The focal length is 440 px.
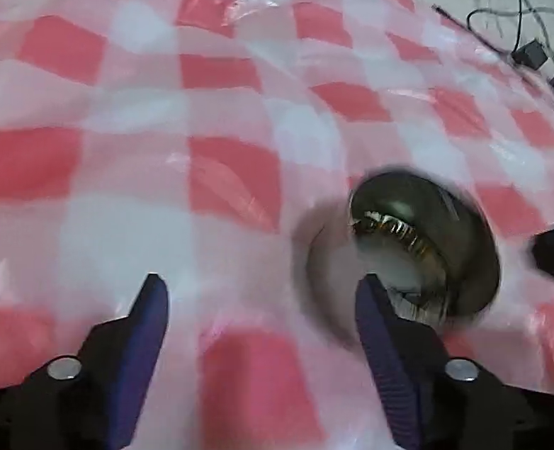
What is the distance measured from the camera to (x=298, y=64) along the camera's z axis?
34.8 centimetres

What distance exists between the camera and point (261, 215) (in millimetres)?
225

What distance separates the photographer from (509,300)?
255mm

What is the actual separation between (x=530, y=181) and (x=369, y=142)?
0.165 metres

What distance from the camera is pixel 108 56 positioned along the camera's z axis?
0.265m

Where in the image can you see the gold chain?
(394, 226)

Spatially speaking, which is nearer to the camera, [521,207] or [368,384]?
[368,384]

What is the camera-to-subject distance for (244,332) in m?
0.179

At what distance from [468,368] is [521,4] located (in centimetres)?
83.4

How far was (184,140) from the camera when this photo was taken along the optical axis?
0.224 m

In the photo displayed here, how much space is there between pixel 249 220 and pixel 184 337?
0.075 metres

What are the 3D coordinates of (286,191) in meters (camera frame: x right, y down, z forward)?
(0.005, -0.019, 0.244)

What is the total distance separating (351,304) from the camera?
0.199m

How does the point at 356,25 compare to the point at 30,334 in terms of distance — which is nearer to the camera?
the point at 30,334

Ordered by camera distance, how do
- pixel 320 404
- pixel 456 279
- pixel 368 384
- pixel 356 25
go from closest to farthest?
pixel 320 404
pixel 368 384
pixel 456 279
pixel 356 25

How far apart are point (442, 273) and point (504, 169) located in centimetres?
15.5

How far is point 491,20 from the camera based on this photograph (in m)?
0.600

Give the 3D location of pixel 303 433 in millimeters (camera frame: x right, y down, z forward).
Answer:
(11, 86, 165)

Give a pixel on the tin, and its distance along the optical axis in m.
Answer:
(475,272), 0.227 m
